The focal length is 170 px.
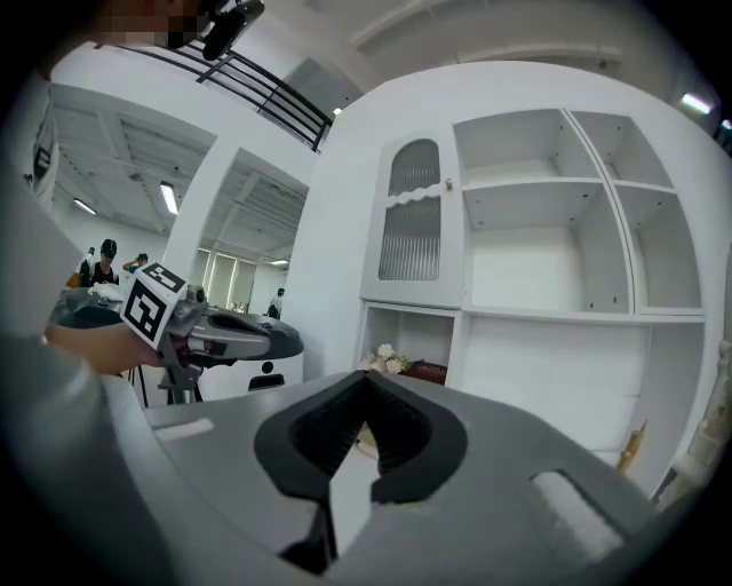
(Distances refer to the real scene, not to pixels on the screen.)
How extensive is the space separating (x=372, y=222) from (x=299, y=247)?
107.1cm

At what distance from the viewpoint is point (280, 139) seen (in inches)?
49.21

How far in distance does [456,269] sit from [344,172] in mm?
1261

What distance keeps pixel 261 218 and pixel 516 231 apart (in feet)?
11.648

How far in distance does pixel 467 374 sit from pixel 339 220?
1104 millimetres

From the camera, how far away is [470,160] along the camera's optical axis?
0.539m

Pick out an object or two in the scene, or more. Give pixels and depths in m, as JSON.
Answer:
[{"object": "book", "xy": [428, 370], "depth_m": 0.505}]

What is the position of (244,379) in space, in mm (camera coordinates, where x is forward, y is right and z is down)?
(565, -492, 360)

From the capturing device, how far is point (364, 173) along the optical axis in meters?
1.036

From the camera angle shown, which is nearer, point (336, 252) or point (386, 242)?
point (386, 242)

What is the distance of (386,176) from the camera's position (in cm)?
54.4

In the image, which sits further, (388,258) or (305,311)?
(305,311)

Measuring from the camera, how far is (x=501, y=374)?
1.427 feet

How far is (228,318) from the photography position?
20.9 centimetres

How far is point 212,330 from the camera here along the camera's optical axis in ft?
0.535

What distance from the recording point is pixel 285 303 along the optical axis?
4.612ft

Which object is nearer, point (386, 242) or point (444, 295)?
point (444, 295)

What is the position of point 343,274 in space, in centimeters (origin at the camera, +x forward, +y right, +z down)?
(98.5, -13.3, -9.1)
